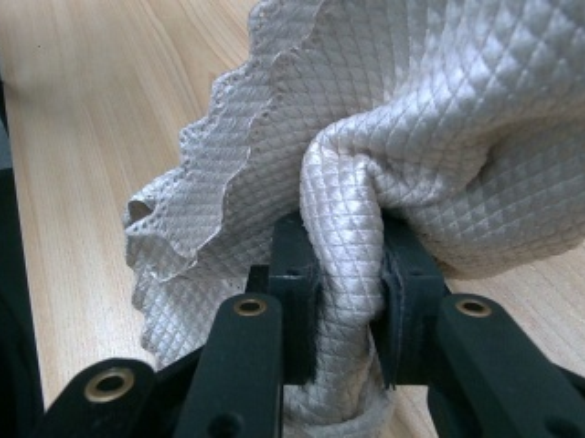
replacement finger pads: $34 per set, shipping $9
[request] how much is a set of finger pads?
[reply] A set of finger pads costs $34.
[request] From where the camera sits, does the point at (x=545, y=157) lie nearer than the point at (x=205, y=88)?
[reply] yes
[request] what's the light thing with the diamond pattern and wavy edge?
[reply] It's a cloth with a quilted-looking texture and a scalloped edge.
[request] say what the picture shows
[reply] A black robot gripper is pinching a silvery grey cloth above a light wood-grain surface.
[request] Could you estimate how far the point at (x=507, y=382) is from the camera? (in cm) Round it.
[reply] 5 cm
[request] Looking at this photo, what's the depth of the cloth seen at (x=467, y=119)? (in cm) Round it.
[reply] 6 cm
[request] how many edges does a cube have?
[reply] 12 edges
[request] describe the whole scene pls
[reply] Two black gripper fingers come in from the bottom of the view with a fold of pale grey cloth between them. The cloth has a diamond texture and spreads up and to the right over a light wood-grain surface. There's a dark area along the left edge.
